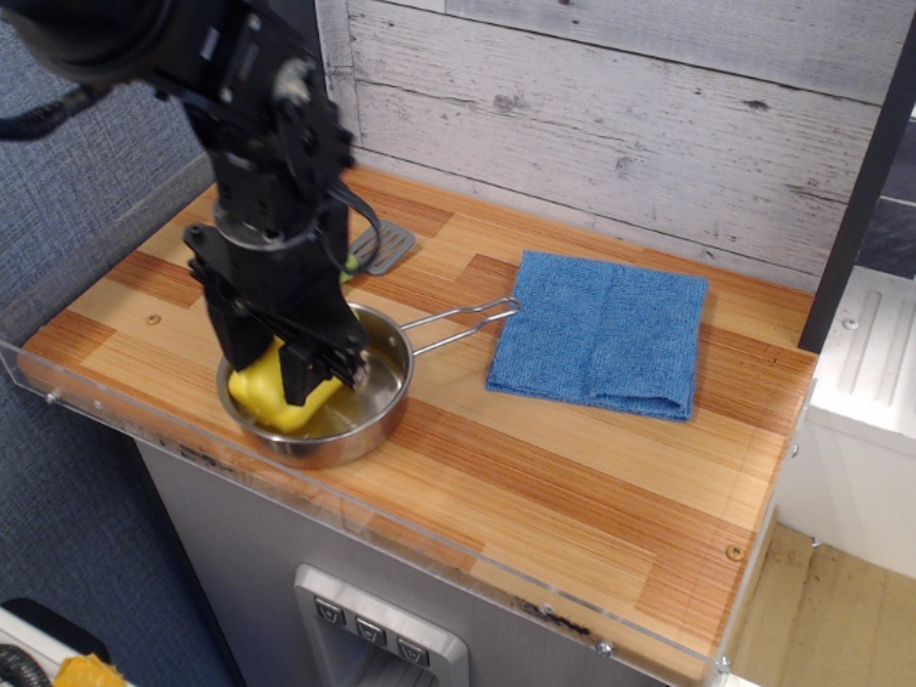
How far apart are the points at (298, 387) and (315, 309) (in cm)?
4.1
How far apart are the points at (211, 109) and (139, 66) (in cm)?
3.8
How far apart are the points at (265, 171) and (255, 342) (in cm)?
13.8
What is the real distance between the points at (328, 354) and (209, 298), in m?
0.061
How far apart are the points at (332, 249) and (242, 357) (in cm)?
8.6
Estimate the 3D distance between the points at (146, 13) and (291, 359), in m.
0.191
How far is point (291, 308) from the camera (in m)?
0.367
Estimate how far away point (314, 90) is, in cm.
28.9
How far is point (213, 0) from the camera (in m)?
0.238
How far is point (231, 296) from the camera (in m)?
0.391
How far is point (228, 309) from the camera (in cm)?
38.9
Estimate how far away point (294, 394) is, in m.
0.397
